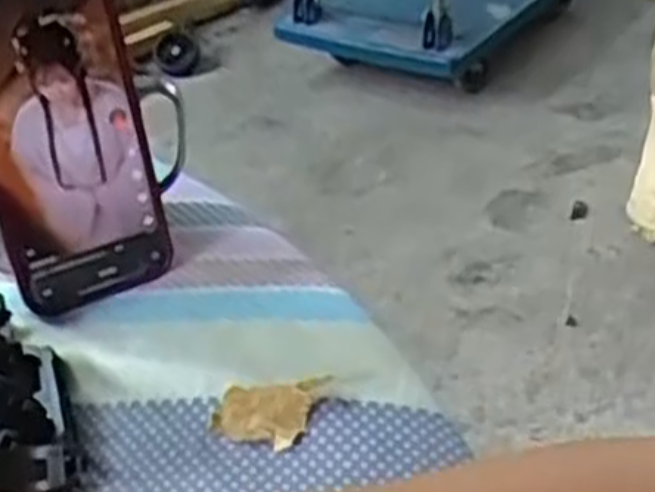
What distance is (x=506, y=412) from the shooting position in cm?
157.3

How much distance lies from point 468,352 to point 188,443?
4.405ft

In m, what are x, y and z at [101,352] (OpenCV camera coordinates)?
(-0.101, 0.048, 0.486)

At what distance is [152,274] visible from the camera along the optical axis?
1.775 feet

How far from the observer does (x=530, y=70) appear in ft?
8.41

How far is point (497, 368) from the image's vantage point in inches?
68.16

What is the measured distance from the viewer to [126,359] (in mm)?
480

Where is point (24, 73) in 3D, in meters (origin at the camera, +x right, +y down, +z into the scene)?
(-0.134, -0.076, 0.488)

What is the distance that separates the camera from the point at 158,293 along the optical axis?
1.743 feet

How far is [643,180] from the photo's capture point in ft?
6.49

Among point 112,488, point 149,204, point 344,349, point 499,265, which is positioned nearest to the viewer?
point 112,488

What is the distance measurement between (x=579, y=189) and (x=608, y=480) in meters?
1.90

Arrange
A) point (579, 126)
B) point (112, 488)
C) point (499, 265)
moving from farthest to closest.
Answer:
1. point (579, 126)
2. point (499, 265)
3. point (112, 488)

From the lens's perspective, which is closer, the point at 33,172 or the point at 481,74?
the point at 33,172

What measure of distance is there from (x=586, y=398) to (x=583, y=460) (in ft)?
4.34

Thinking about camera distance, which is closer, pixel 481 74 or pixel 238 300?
pixel 238 300

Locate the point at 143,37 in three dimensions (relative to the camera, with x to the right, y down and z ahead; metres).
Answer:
(-0.480, -0.541, 2.886)

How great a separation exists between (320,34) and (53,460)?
2.33 m

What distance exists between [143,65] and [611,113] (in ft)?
3.95

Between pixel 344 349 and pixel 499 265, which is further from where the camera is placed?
pixel 499 265

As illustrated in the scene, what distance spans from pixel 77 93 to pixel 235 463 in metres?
0.19

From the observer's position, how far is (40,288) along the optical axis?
1.698ft

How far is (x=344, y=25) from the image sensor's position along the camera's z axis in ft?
8.41
